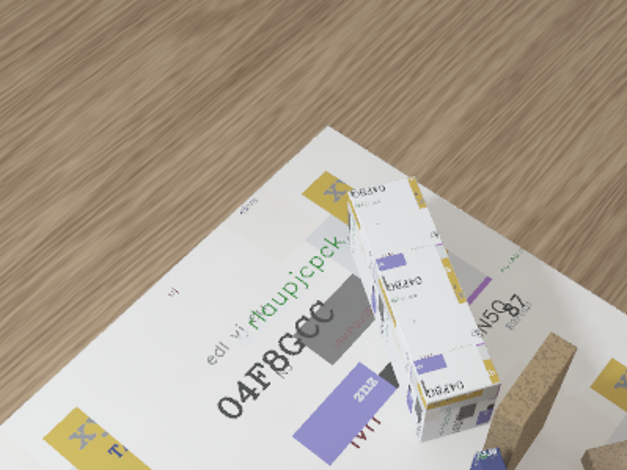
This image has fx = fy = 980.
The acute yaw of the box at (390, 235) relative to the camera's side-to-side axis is 75°.
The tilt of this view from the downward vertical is 35°.
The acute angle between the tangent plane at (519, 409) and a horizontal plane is 0°.
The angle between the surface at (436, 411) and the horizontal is 90°.
